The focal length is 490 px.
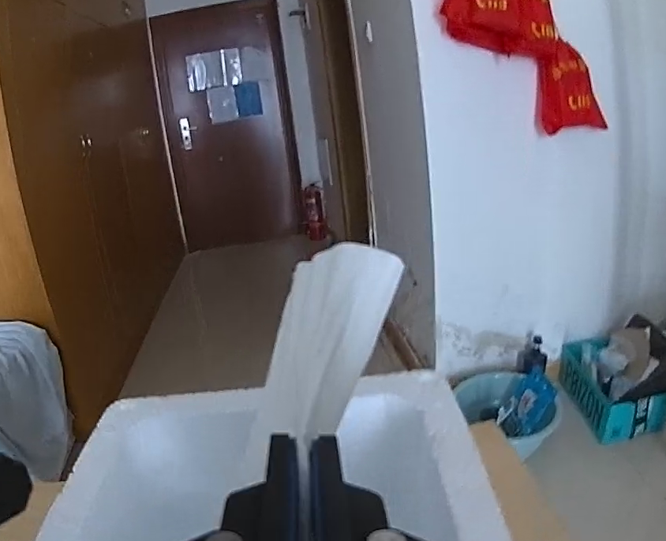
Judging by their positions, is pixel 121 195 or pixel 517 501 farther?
pixel 121 195

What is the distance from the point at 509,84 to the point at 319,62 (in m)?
1.939

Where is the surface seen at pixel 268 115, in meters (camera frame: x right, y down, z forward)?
(-0.498, -1.250, 3.725)

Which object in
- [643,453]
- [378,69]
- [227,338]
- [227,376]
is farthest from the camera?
[227,338]

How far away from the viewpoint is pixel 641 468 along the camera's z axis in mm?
1168

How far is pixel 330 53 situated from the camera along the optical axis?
2548 millimetres

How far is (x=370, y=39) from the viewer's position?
1696 millimetres

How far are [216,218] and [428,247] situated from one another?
8.978 ft

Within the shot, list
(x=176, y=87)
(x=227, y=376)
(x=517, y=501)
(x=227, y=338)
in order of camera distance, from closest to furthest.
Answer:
(x=517, y=501) → (x=227, y=376) → (x=227, y=338) → (x=176, y=87)

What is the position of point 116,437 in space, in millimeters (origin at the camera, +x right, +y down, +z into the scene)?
(-101, 77, 201)

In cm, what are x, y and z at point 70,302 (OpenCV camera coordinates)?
(-96.2, 9.9, 159.4)

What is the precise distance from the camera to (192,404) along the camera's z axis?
0.740ft

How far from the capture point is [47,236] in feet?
4.851

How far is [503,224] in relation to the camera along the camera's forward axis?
1.449 meters

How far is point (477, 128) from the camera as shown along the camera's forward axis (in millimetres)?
1343

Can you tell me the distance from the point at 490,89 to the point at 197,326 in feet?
6.232

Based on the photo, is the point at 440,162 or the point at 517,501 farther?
the point at 440,162

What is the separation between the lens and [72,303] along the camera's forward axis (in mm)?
1622

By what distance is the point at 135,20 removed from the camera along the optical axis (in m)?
2.976

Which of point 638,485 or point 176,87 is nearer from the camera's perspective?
point 638,485

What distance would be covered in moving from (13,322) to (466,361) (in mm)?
1577

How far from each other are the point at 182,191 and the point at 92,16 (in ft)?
6.158

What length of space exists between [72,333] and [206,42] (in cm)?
280.0
